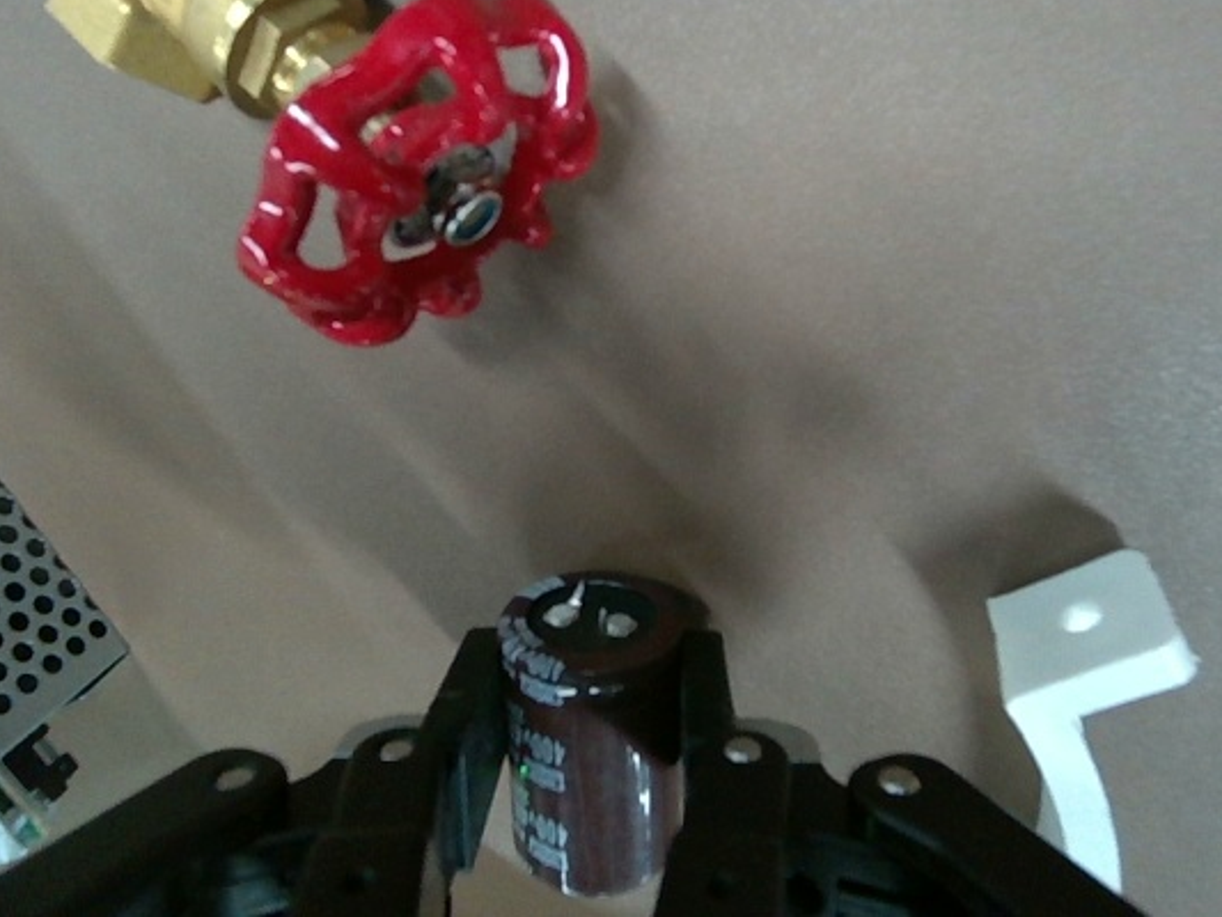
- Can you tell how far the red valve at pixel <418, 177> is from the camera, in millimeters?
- Roughly 100 millimeters.
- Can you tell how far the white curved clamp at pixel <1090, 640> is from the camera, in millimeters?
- Roughly 126 millimeters.
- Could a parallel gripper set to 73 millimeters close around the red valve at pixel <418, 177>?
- yes
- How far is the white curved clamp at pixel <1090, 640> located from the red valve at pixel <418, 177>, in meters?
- 0.110 meters or so.
